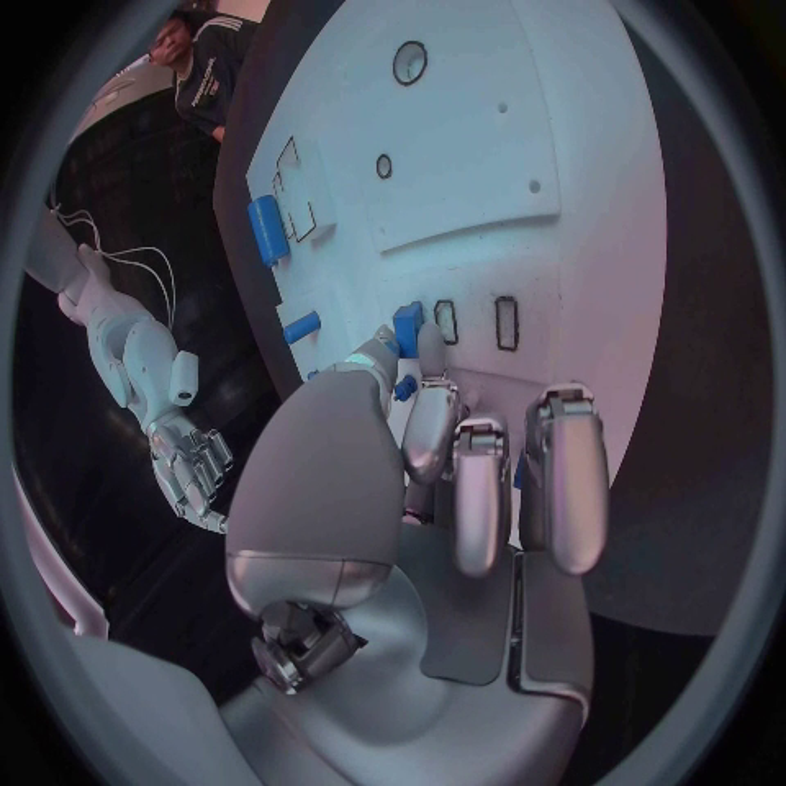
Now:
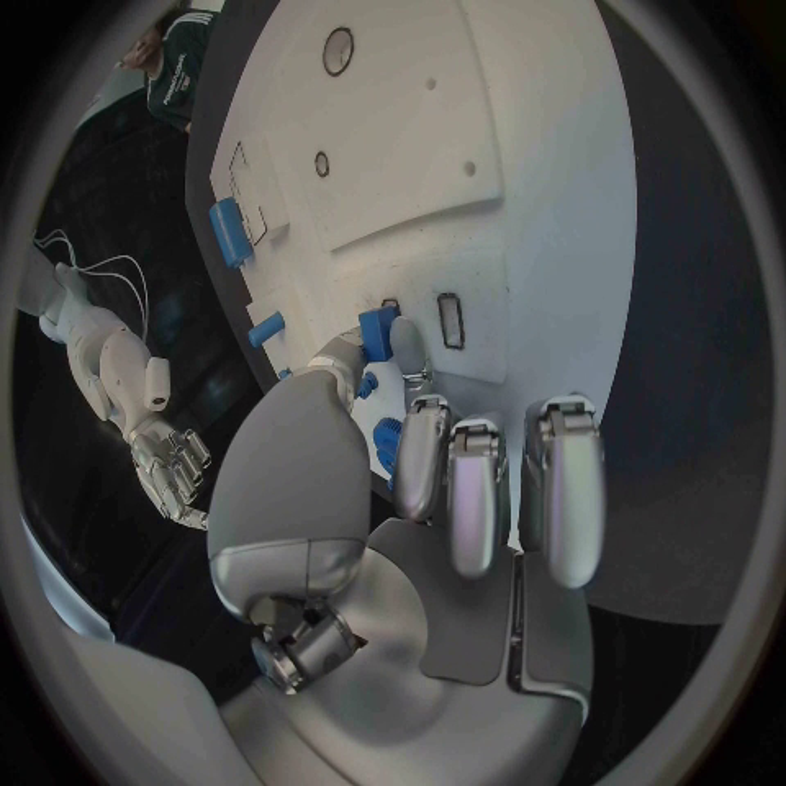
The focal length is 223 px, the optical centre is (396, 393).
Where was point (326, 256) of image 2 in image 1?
[377, 257]
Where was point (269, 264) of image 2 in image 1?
[307, 264]
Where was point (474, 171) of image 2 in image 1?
[538, 188]
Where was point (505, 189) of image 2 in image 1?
[561, 206]
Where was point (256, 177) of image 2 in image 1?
[306, 173]
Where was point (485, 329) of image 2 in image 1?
[538, 332]
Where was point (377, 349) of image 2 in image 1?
moved
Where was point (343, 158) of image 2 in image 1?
[406, 162]
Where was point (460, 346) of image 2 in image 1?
[514, 347]
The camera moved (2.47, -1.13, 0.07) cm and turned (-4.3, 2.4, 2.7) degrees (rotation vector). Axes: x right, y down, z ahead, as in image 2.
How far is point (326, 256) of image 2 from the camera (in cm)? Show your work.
Match in image 1: (377, 257)
Lens distortion: too large to triangulate
Depth by eye ≈ 14.2 cm
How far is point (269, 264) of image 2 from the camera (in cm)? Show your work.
Match in image 1: (307, 264)
Lens distortion: too large to triangulate
Depth by eye ≈ 19.5 cm
